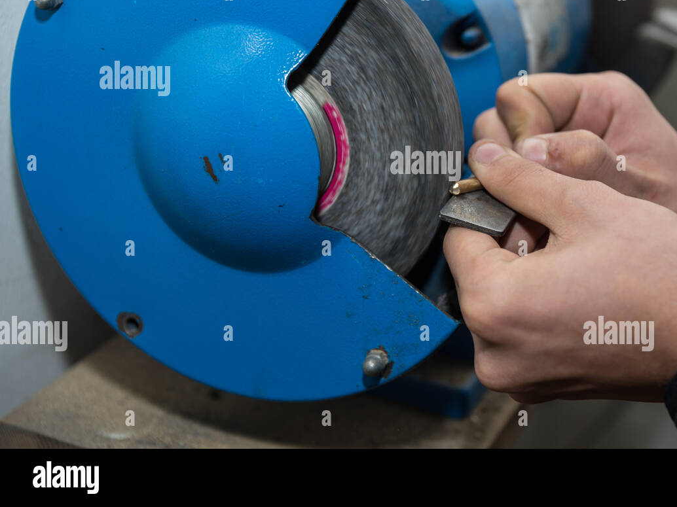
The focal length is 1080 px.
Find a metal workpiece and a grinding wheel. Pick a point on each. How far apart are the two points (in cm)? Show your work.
Metal workpiece: pixel (478, 212), depth: about 47.3 cm
Grinding wheel: pixel (380, 122), depth: about 47.0 cm
Offset in the image plane: about 5.8 cm
Depth offset = 47.3 - 47.0 = 0.3 cm
Total distance = sqrt(offset in the image plane^2 + depth offset^2) = sqrt(5.8^2 + 0.3^2) = 5.8 cm
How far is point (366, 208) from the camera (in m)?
0.476
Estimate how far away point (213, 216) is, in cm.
46.5
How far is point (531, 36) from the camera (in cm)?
63.4
